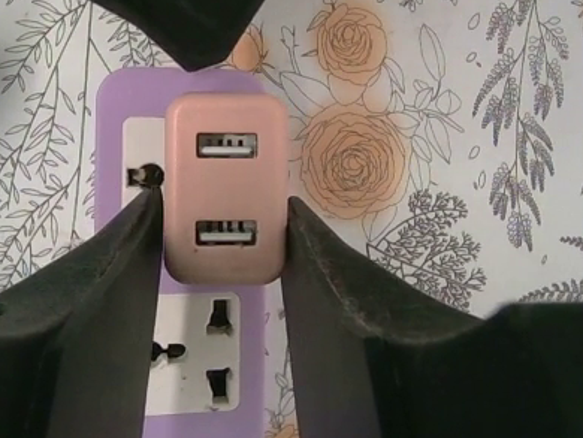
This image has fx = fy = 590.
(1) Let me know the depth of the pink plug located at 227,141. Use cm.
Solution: roughly 12.3cm
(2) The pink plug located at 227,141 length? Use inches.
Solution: roughly 1.6in
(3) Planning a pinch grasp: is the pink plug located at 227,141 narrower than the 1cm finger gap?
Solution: no
